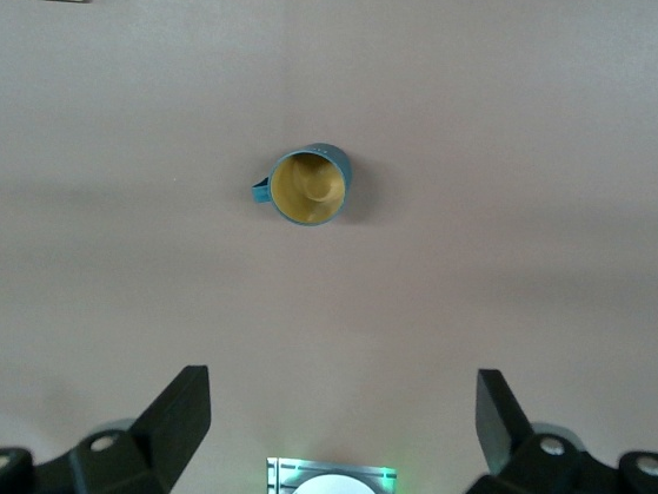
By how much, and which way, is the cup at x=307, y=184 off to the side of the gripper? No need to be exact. Left: 3 in
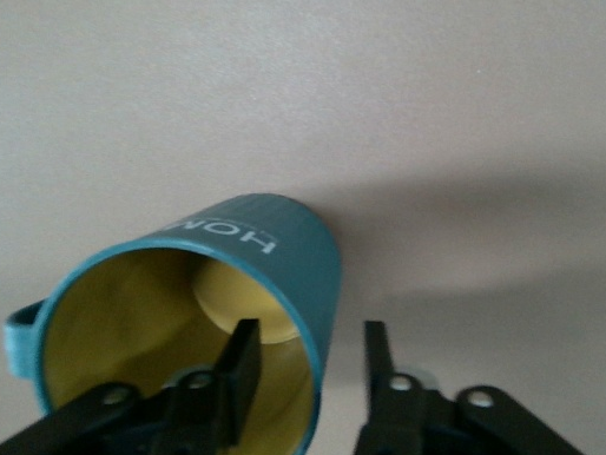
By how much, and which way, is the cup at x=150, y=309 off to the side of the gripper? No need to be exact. Left: 3 in
